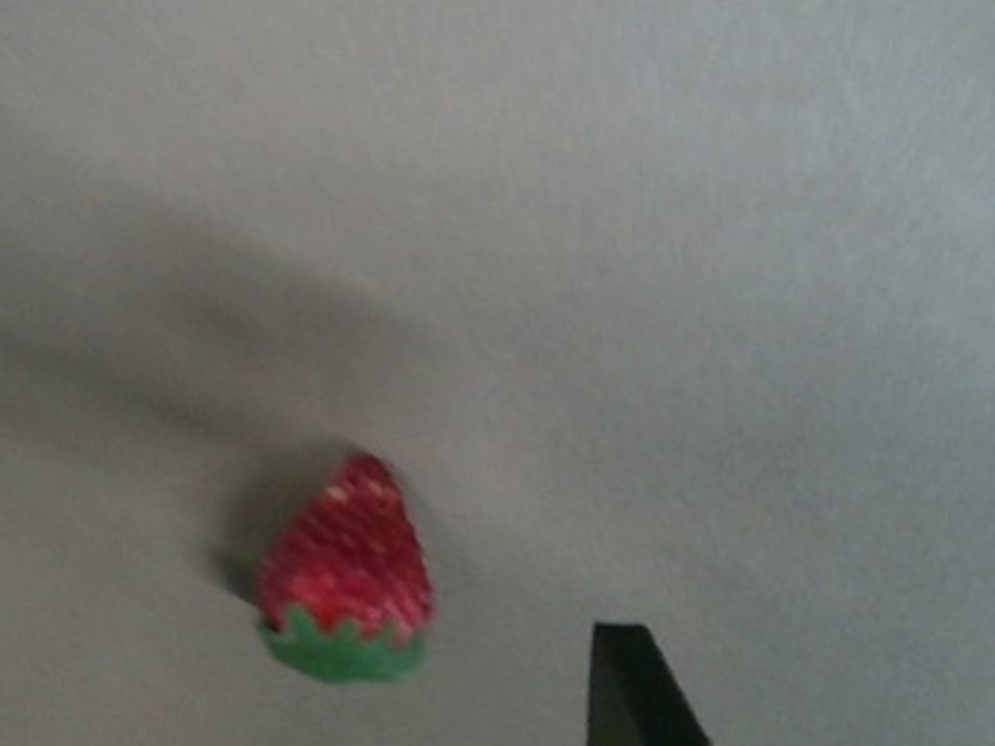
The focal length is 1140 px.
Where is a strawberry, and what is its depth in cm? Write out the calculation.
Location: (341, 588)
Edge pixels: (333, 476), (353, 681)
Apparent size = sqrt((353 - 333)^2 + (681 - 476)^2) = 206 px
True size ≈ 3.3 cm
Depth = focal length * true size / apparent size = 1140 * 3.3 / 206 = 18.3 cm
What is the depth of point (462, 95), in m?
0.181
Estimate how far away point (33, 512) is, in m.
0.197
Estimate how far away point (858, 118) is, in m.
0.184
